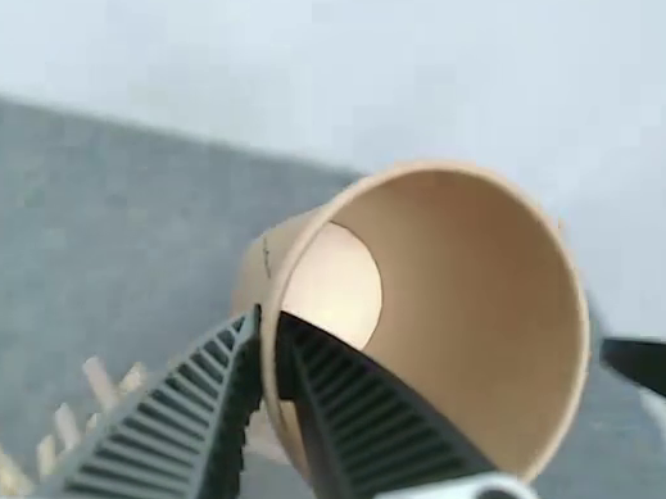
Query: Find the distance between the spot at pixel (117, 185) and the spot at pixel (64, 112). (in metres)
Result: 0.087 metres
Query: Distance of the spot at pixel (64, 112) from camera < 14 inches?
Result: Nope
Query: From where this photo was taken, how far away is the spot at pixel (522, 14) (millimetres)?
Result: 543 millimetres
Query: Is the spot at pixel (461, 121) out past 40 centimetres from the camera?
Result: Yep
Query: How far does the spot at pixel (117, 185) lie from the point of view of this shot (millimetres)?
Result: 482 millimetres
